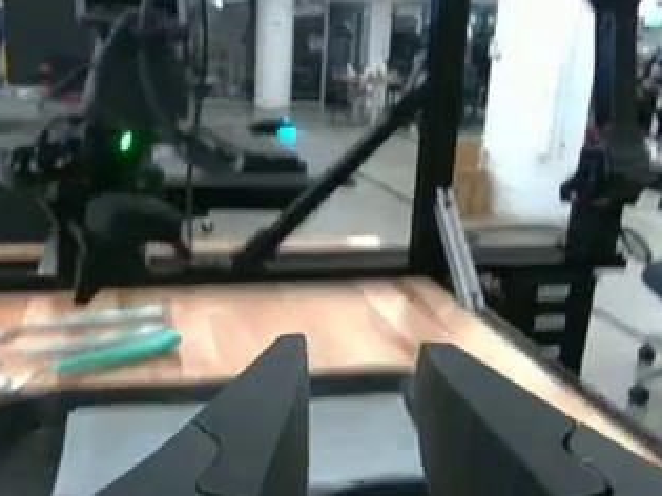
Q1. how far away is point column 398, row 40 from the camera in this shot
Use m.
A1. That's 4.74 m.

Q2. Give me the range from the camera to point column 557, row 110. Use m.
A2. Approximately 3.97 m.

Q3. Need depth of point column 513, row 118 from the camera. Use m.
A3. Its depth is about 4.06 m.

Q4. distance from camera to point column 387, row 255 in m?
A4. Roughly 0.84 m from the viewpoint.

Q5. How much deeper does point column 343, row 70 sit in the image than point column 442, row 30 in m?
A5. About 4.00 m.

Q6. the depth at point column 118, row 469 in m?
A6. Point column 118, row 469 sits about 0.39 m away.

